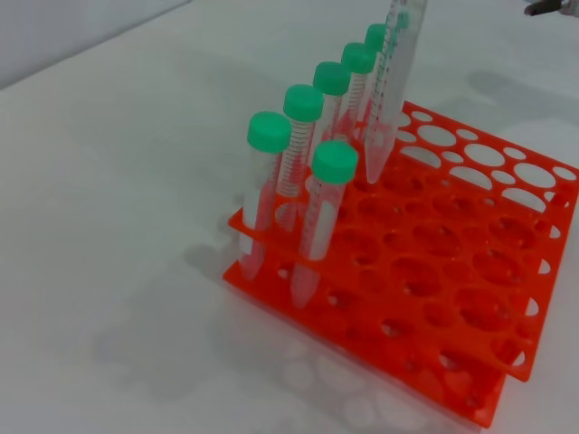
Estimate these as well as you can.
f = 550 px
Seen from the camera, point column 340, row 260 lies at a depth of 0.292 m.
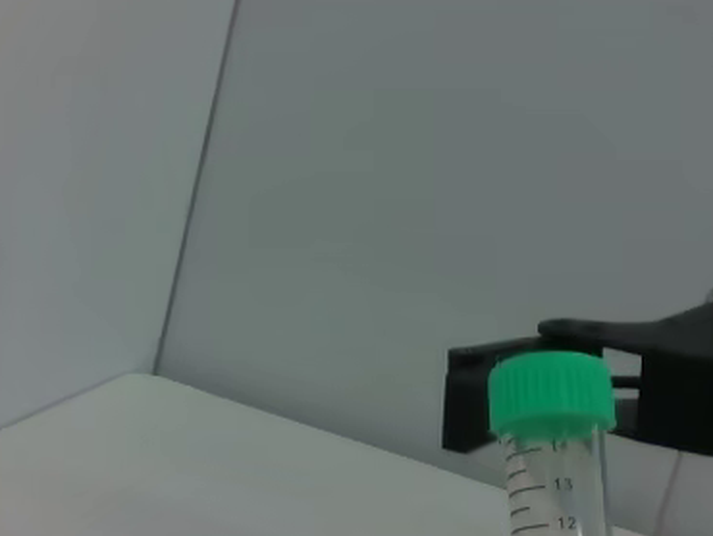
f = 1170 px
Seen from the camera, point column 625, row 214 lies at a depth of 0.796 m.
